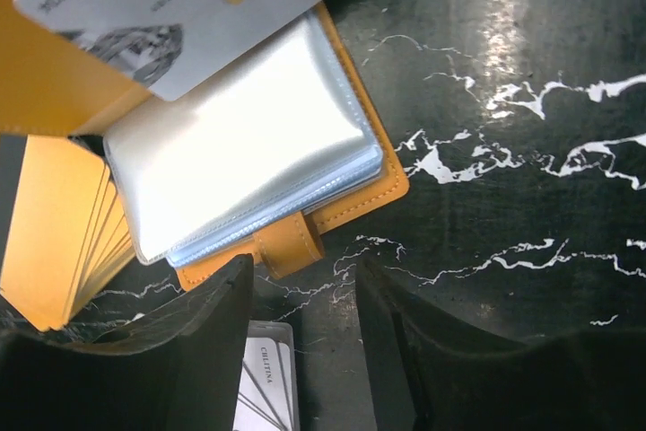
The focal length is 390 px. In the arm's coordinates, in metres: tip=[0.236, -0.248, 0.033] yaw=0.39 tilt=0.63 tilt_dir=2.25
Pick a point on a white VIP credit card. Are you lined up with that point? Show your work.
White VIP credit card: at (168, 40)
Spot straight below the gripper: (301, 265)
Gap right in the picture ~ -0.029 m
Gap up in the picture ~ 0.076 m
Picture right, in the arm's axes = (cos(yaw), sin(yaw)) = (cos(0.39), sin(0.39)) = (0.925, 0.380)
Picture up, in the arm's axes = (-sin(yaw), cos(yaw)) = (-0.380, 0.925)
Move = gap right * picture right + gap up * picture up = -0.029 * (0.925, 0.380) + 0.076 * (-0.380, 0.925) = (-0.056, 0.059) m
Target = tip + move = (0.236, -0.248) + (-0.056, 0.059) = (0.180, -0.189) m
Distance to move = sqrt((-0.056)**2 + 0.059**2) = 0.081 m
Lined up (within 0.02 m)? 0.081 >= 0.02, so no
